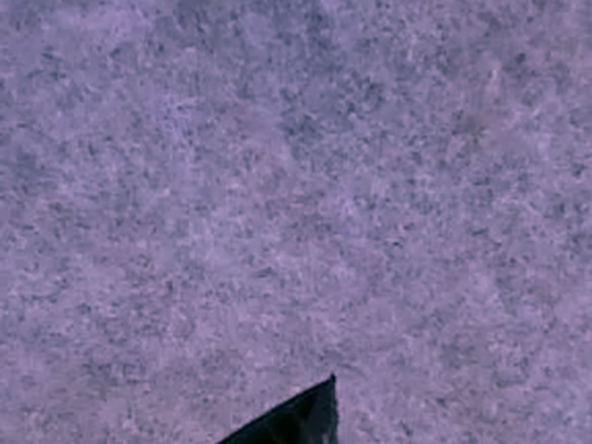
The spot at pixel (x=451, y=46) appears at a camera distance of 14 centimetres.
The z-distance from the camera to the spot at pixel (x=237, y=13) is 14 centimetres.
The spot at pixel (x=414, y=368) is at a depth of 16 centimetres.
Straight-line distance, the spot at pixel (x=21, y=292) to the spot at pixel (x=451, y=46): 8 centimetres.
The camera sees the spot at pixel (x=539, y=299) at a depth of 15 centimetres.
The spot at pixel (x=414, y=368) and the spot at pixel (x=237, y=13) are 6 centimetres apart.
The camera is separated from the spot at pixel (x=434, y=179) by 14 centimetres.
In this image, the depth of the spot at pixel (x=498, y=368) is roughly 15 centimetres.
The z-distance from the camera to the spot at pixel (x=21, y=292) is 16 centimetres.
